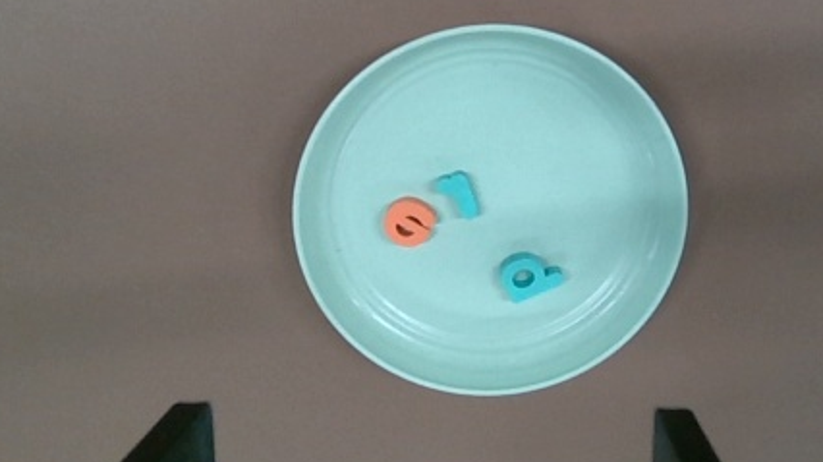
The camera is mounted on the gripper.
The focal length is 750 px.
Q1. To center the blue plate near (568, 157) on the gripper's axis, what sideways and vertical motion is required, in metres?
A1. 0.054 m to the right; 0.030 m up.

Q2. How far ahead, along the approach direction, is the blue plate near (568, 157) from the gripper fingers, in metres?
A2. 0.233 m.

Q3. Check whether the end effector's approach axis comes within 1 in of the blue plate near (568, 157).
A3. Nope.

